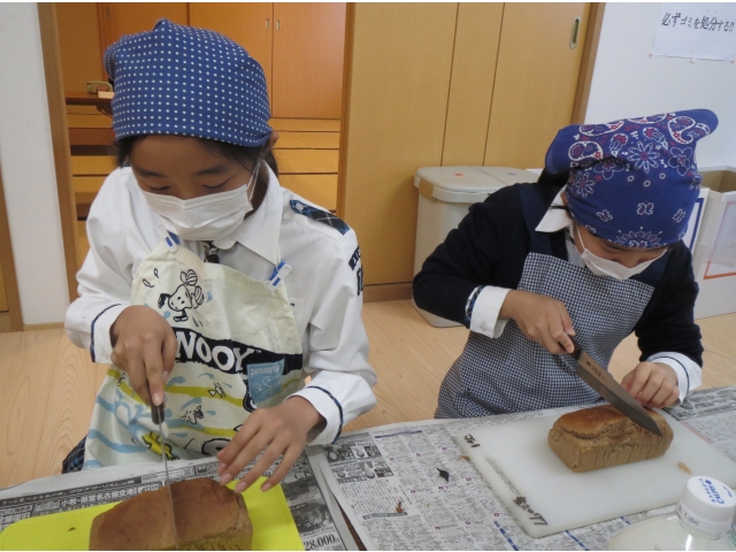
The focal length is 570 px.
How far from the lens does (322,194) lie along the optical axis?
3502 millimetres

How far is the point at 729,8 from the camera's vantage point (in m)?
2.61

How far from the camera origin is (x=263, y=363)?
85cm

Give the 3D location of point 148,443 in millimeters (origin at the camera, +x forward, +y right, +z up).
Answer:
(894, -342, -261)

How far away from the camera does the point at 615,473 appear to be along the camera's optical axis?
81 centimetres

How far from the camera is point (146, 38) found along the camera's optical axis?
656 millimetres

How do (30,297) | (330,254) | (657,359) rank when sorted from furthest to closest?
(30,297) → (657,359) → (330,254)

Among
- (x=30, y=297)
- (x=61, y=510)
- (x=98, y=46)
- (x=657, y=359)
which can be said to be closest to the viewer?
(x=61, y=510)

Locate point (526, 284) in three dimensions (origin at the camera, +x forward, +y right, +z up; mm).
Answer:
(1006, 278, -15)

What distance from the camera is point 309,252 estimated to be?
0.85 meters

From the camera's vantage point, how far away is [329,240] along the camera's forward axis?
85 centimetres

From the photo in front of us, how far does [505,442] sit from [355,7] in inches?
72.7

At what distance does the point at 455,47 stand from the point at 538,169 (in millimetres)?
680

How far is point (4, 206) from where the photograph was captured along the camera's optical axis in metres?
1.99

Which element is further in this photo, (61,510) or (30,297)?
(30,297)

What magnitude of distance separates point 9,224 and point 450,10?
1.84 metres

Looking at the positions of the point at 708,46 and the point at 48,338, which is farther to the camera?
the point at 708,46

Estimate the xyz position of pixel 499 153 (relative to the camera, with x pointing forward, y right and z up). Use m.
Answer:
(2.63, 0.61, 0.56)

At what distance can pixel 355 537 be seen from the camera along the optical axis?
0.66 meters

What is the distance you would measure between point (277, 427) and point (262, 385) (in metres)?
0.18

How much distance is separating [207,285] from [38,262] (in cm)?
165

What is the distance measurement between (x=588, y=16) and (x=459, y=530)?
2.47m

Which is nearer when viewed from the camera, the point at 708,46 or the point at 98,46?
the point at 708,46
